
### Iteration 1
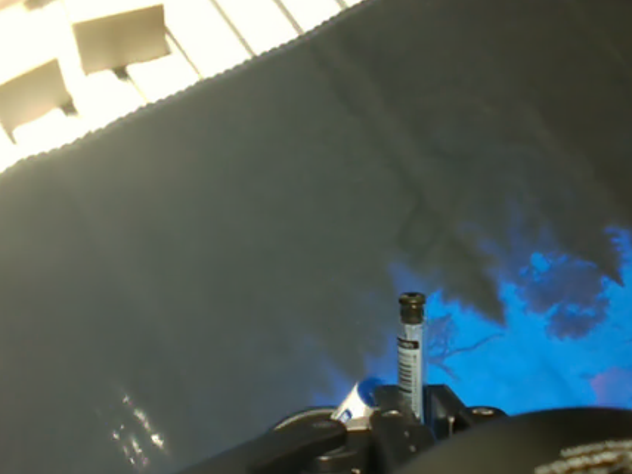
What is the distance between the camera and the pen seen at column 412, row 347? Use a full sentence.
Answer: The distance between the lens and the pen seen at column 412, row 347 is 16.5 centimeters.
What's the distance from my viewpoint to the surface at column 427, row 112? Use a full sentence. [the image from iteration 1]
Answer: Relative to the camera, the surface at column 427, row 112 sits at a depth of 51.8 centimeters.

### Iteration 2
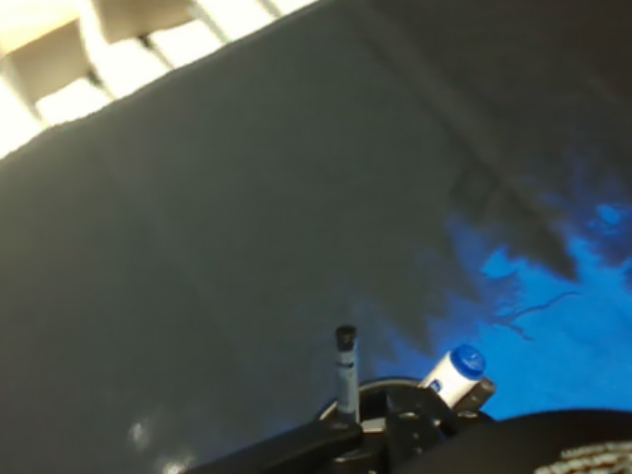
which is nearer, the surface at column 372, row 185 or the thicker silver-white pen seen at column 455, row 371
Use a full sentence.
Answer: Out of the surface at column 372, row 185 and the thicker silver-white pen seen at column 455, row 371, closest to the camera is the thicker silver-white pen seen at column 455, row 371.
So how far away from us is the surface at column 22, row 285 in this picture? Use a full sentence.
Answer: The range from the camera to the surface at column 22, row 285 is 37.4 centimeters.
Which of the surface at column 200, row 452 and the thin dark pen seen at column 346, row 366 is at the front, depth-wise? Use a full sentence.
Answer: Of the surface at column 200, row 452 and the thin dark pen seen at column 346, row 366, the lower depth value goes to the thin dark pen seen at column 346, row 366.
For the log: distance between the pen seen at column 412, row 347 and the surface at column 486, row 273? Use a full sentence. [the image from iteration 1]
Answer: Between the pen seen at column 412, row 347 and the surface at column 486, row 273, the distance is 32.6 centimeters.
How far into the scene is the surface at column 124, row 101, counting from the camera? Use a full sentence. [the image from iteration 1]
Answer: The distance from the camera to the surface at column 124, row 101 is 47.5 centimeters.
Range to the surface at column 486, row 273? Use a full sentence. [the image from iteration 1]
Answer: The surface at column 486, row 273 has a depth from the camera of 47.6 centimeters.
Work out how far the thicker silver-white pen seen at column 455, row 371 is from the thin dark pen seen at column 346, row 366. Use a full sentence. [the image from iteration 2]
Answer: The estimated distance from the thin dark pen seen at column 346, row 366 to the thicker silver-white pen seen at column 455, row 371 is 4.2 centimeters.
